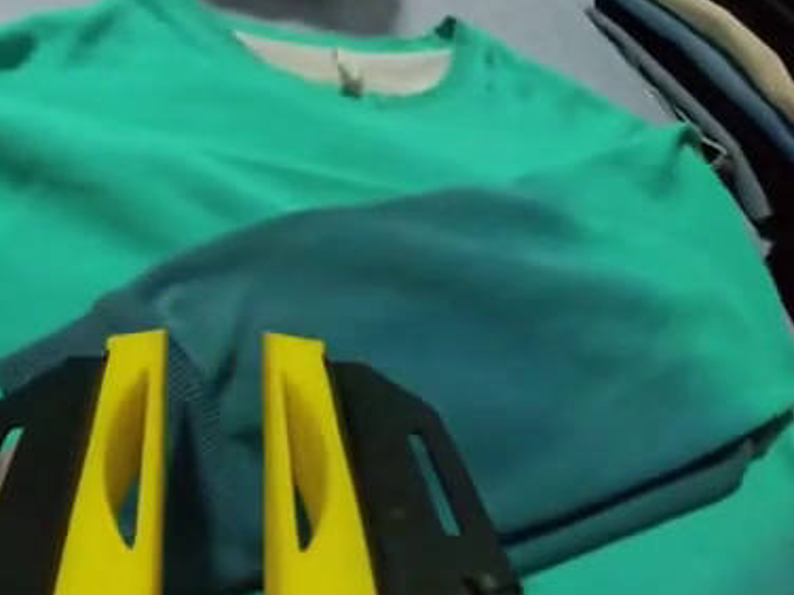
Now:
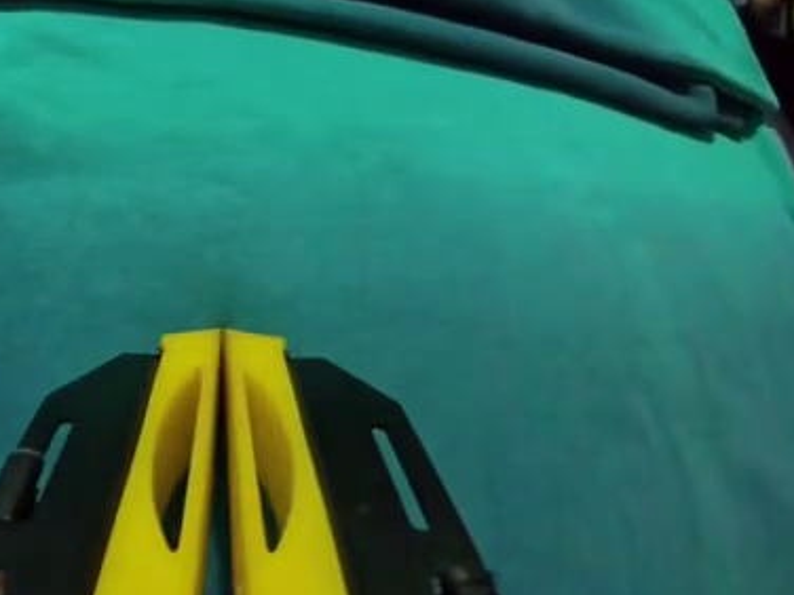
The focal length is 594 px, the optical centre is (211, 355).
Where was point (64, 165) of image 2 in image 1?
out of view
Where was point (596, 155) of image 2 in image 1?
out of view
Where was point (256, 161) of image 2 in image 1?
out of view
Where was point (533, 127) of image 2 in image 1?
out of view
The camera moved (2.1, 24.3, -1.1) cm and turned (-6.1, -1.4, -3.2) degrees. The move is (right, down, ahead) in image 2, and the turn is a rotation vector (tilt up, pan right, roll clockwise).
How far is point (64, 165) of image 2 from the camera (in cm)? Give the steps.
In image 1: out of view, so can't triangulate
Estimated depth ≈ 20.5 cm
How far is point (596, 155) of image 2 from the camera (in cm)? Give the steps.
In image 1: out of view, so can't triangulate
Estimated depth ≈ 28.5 cm
